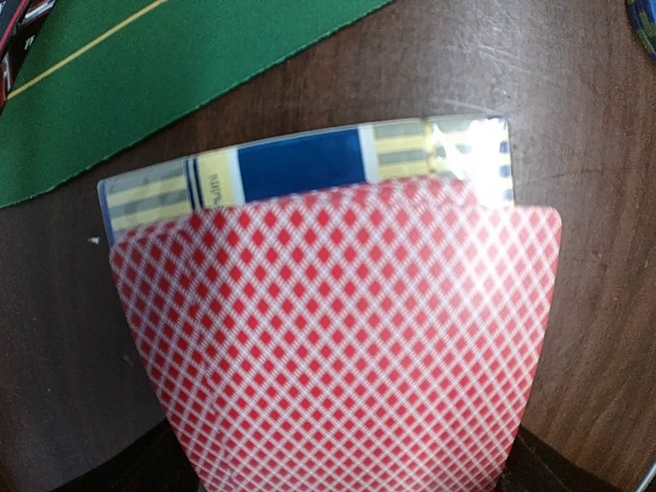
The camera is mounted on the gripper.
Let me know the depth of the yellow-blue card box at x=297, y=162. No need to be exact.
64 mm.
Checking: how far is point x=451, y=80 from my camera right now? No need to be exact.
79 mm.
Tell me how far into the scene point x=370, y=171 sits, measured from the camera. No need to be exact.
64 mm.
